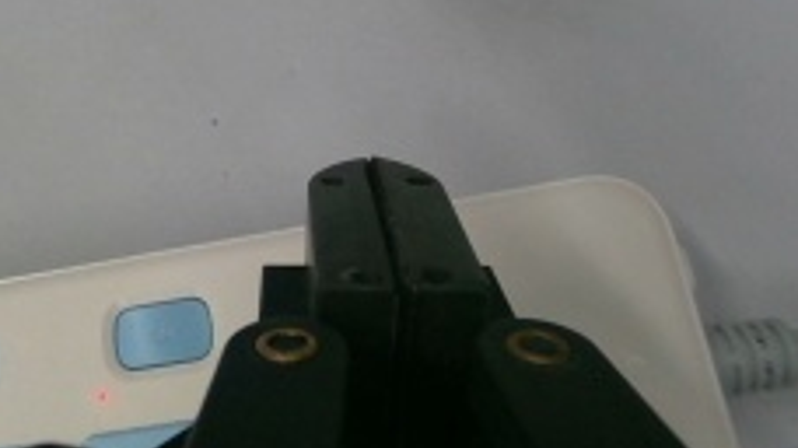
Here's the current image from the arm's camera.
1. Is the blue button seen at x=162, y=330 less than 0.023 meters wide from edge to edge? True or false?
True
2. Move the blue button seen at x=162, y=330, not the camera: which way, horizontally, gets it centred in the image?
right
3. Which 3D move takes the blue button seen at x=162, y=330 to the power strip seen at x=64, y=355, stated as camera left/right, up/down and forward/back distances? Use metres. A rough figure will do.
left 0.02, then down 0.00, then forward 0.00
